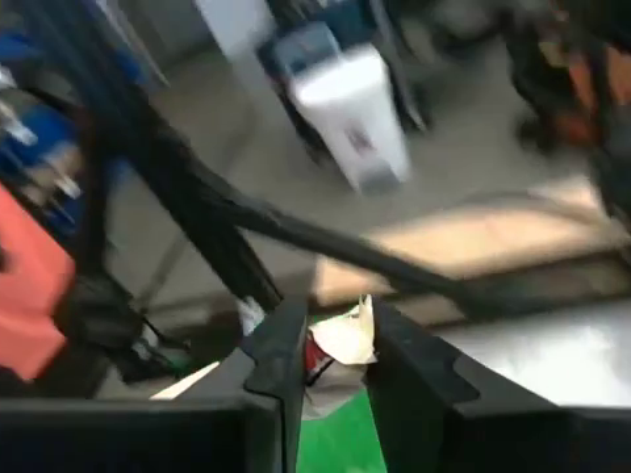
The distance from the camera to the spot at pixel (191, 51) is 4.4 meters.
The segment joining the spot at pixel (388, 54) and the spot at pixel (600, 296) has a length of 2.1 meters.
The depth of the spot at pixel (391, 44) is 2.2 meters.
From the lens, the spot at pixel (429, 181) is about 2.1 meters away.
